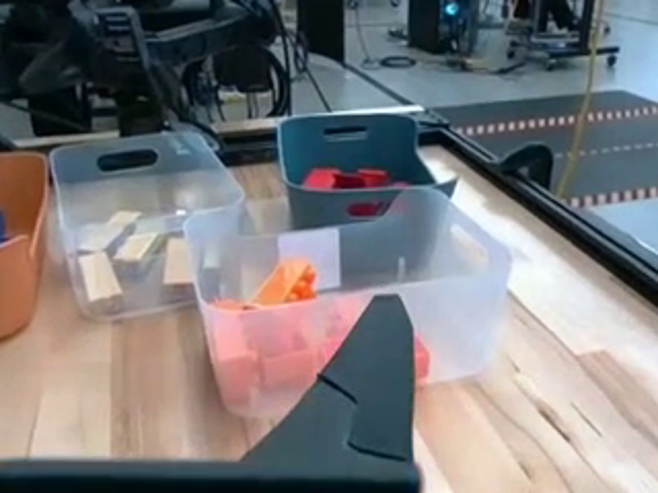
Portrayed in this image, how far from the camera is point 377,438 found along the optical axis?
0.07 metres

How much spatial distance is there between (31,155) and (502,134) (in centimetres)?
306.1

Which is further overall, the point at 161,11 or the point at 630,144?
the point at 630,144

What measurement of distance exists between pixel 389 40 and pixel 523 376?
5023 mm

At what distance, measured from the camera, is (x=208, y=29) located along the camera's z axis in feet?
2.54

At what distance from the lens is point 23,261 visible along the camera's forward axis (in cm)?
46.0

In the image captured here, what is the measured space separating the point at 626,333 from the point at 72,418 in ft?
1.25

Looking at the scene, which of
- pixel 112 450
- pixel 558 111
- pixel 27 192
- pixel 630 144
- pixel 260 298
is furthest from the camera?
pixel 558 111

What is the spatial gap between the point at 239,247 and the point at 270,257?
0.03 m

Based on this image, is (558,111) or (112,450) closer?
(112,450)

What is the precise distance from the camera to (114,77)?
1.937ft

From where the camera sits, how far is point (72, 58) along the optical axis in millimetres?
566

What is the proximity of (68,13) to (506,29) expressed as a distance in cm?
485.0

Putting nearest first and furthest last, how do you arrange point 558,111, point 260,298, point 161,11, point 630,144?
point 260,298 → point 161,11 → point 630,144 → point 558,111

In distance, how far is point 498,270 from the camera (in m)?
0.42

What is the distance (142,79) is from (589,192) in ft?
8.05

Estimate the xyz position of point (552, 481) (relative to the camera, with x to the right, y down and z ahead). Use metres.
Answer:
(0.119, 0.125, 0.367)

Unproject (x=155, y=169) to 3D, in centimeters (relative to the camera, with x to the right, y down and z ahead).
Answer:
(-18.2, -8.1, 69.5)

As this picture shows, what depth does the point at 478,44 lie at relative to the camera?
494.9 cm

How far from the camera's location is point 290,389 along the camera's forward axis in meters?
0.41

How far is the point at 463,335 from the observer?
43.3cm

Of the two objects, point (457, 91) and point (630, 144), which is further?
point (457, 91)

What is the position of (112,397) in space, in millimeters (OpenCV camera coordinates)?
(-138, 95, 427)
